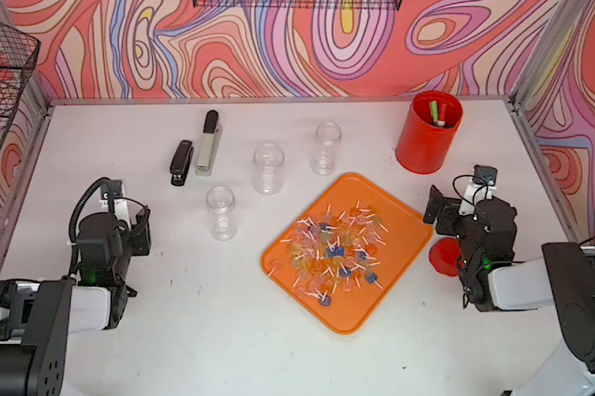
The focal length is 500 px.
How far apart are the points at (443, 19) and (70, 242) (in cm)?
88.8
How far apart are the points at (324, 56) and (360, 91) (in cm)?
14.1
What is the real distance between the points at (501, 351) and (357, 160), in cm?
45.2
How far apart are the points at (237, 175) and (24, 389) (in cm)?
67.8
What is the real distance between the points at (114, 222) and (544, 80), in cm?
102.4
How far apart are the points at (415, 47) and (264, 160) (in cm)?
46.2
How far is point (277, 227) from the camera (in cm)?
100.3
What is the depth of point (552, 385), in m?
0.584
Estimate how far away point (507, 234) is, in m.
0.738
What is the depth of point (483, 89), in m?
1.261
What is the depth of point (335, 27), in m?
1.119
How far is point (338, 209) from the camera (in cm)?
102.1
